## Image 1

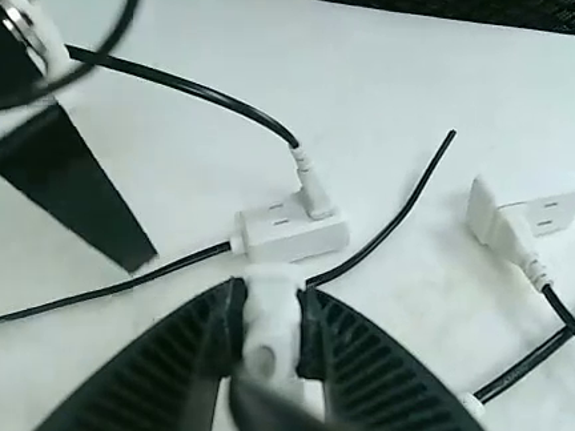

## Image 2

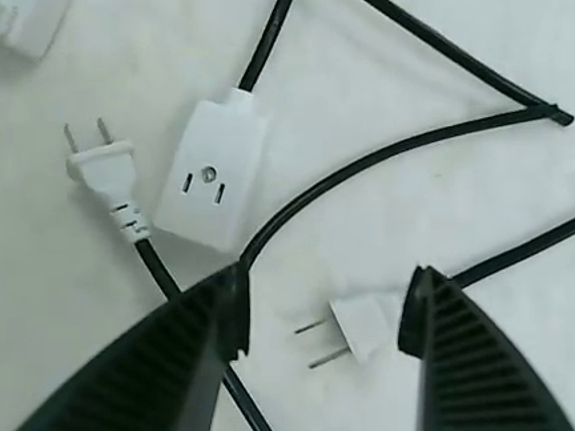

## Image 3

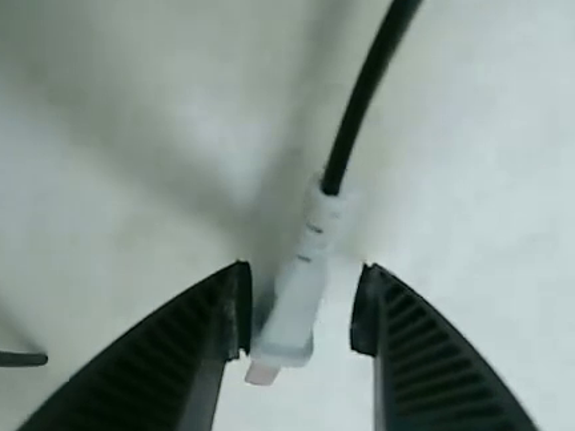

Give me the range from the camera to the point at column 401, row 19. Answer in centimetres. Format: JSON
{"answer_cm": 9.5}

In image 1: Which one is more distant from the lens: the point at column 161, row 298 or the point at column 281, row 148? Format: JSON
{"answer": "point at column 281, row 148"}

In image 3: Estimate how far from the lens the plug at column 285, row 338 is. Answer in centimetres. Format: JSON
{"answer_cm": 13.2}

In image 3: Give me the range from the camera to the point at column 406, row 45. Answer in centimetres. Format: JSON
{"answer_cm": 10.2}

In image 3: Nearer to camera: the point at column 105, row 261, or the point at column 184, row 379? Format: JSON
{"answer": "point at column 184, row 379"}

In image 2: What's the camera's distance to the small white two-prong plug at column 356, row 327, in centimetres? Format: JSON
{"answer_cm": 20.7}

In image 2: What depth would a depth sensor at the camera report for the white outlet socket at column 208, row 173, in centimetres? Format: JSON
{"answer_cm": 20.1}

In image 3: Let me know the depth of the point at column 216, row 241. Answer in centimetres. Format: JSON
{"answer_cm": 13.8}

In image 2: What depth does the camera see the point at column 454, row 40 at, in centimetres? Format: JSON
{"answer_cm": 20.6}

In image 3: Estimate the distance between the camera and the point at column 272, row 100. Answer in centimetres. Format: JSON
{"answer_cm": 11.2}

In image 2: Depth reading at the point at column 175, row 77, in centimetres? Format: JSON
{"answer_cm": 22.2}

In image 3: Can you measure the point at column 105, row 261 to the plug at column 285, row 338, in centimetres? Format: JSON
{"answer_cm": 4.9}

